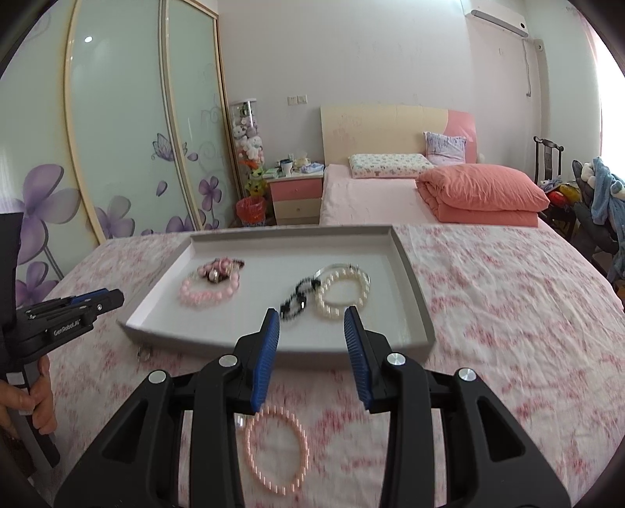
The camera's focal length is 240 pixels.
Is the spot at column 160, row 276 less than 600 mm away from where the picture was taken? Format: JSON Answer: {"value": true}
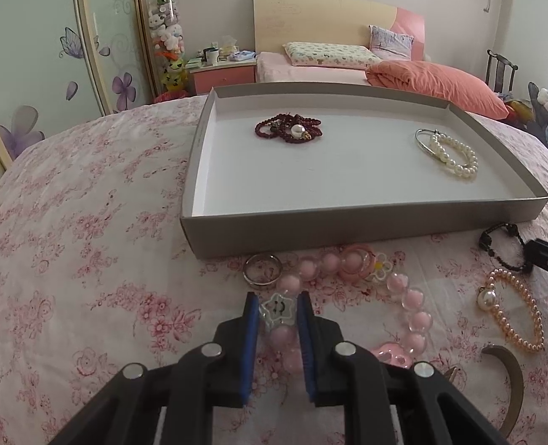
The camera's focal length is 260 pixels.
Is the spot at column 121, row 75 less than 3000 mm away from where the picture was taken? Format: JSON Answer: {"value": true}
